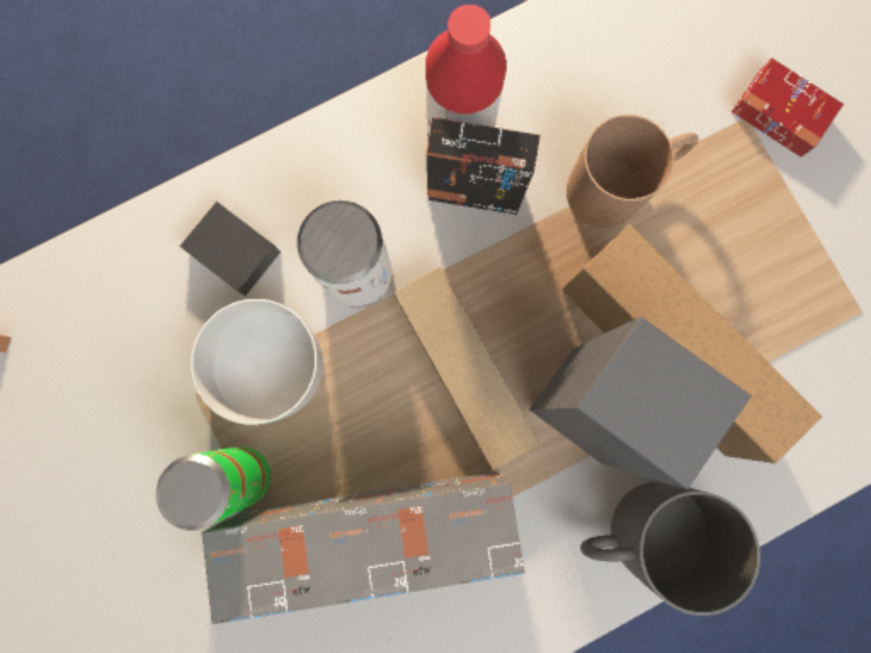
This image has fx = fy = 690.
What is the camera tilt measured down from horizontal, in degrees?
83 deg.
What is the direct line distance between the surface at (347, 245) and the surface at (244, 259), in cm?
14.2 cm.
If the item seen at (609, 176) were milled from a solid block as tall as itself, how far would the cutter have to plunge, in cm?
8.7 cm.
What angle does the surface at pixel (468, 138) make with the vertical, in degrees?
90 deg.
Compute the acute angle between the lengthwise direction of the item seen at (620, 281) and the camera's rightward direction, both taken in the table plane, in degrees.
47 deg.
